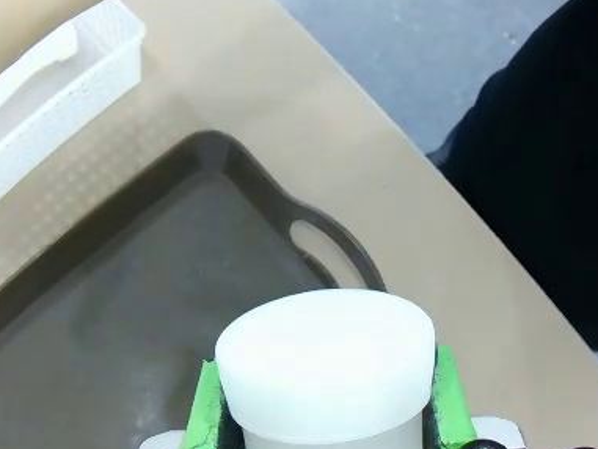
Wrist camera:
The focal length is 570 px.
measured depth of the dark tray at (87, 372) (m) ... 0.389
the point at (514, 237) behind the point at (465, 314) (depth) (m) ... 0.078
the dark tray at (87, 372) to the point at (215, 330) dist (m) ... 0.102
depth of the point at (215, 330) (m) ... 0.408
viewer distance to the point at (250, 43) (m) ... 0.485
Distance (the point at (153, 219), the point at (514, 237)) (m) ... 0.329
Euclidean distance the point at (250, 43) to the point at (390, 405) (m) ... 0.424
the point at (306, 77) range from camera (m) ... 0.481
